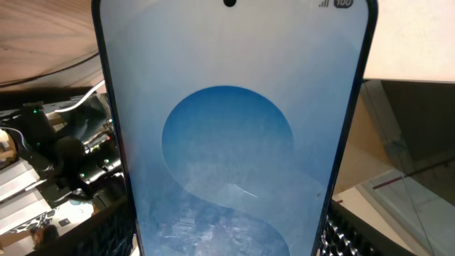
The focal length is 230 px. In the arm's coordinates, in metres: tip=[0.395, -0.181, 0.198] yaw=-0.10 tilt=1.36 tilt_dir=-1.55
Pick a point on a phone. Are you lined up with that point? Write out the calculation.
Phone: at (232, 73)
Spot straight below the gripper: (227, 210)
Error right in the picture ≈ 0.029 m
Error up in the picture ≈ 0.015 m
Picture right, in the arm's axes = (cos(yaw), sin(yaw)) = (cos(-0.10), sin(-0.10)) = (0.995, -0.100)
Picture up, in the arm's axes = (-sin(yaw), cos(yaw)) = (0.100, 0.995)
Move = error right * picture right + error up * picture up = 0.029 * (0.995, -0.100) + 0.015 * (0.100, 0.995) = (0.030, 0.012) m
Goal = tip + move = (0.395, -0.181) + (0.030, 0.012) = (0.425, -0.169) m
Distance to move = sqrt(0.030^2 + 0.012^2) = 0.032 m
Lined up (within 0.02 m)? 0.032 >= 0.02, so no
